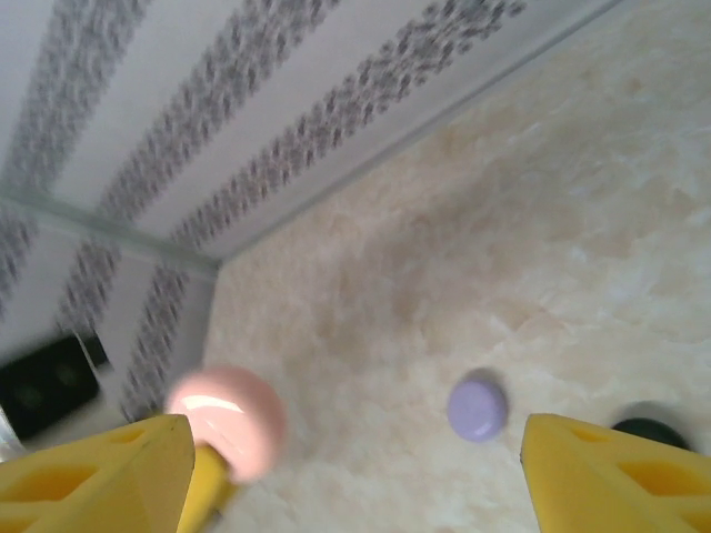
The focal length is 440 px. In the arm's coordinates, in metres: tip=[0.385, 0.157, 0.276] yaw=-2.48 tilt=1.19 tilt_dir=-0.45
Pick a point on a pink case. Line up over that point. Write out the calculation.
Pink case: at (228, 422)
Spot straight below the gripper: (702, 487)
Error right in the image ≈ -0.083 m
Error up in the image ≈ 0.016 m
Image right, in the arm's axes = (cos(yaw), sin(yaw)) = (cos(-2.48), sin(-2.48)) = (-0.789, -0.614)
Image up, in the arm's axes = (-sin(yaw), cos(yaw)) = (0.614, -0.789)
Move = error right × image right + error up × image up = -0.083 × (-0.789, -0.614) + 0.016 × (0.614, -0.789) = (0.075, 0.038) m
Target = tip + move = (0.385, 0.157) + (0.075, 0.038) = (0.460, 0.195) m
Length of the move = √(0.075² + 0.038²) = 0.084 m
Lined up already (within 0.02 m)? 0.084 ≥ 0.02, so no
